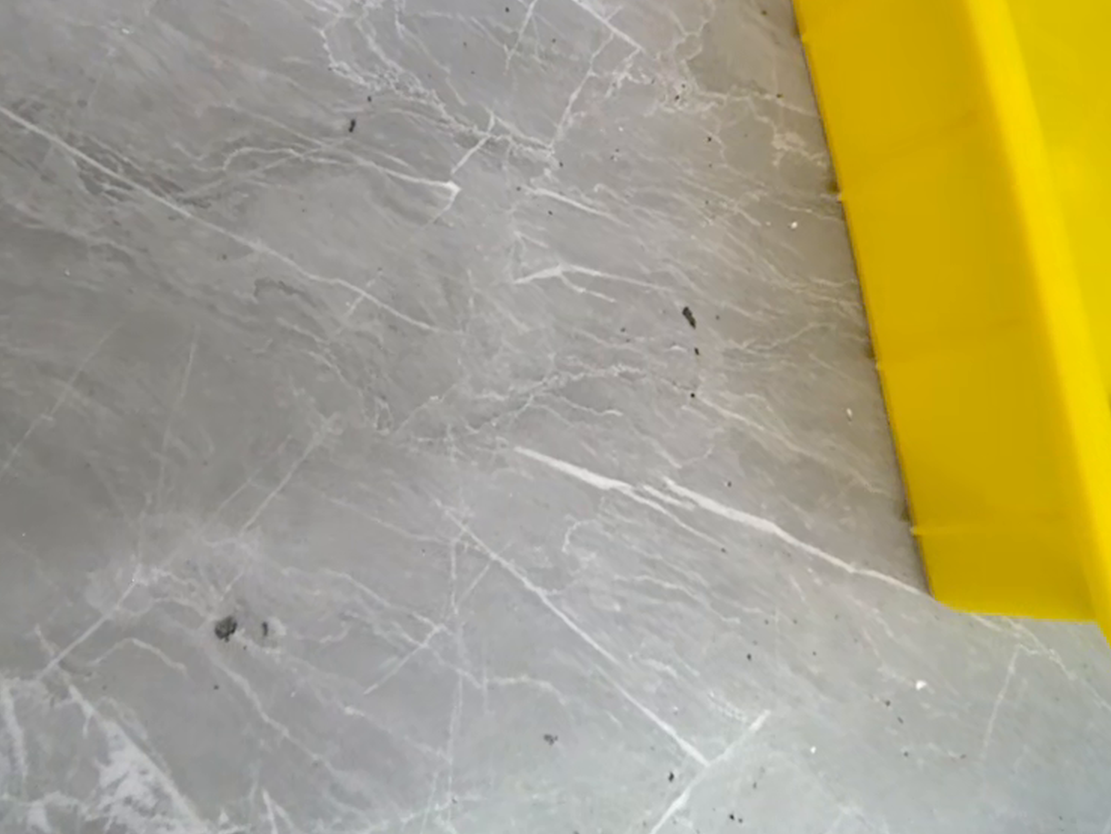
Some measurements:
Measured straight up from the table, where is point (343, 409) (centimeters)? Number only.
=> 0.0
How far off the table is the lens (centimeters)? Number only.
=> 25.1
